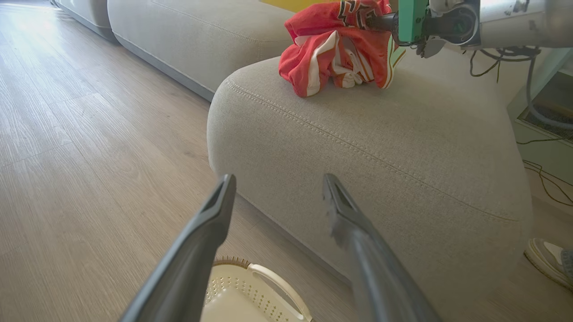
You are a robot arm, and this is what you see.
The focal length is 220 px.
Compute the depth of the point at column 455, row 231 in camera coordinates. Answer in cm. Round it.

Approximately 27 cm.

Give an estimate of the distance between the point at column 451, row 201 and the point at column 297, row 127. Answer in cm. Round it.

Approximately 23 cm.

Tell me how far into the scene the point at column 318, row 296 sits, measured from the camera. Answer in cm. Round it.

Approximately 46 cm.

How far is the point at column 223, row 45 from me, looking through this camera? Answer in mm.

Approximately 705 mm.

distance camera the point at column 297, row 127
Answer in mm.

Approximately 345 mm.

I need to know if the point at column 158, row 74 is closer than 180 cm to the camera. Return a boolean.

True

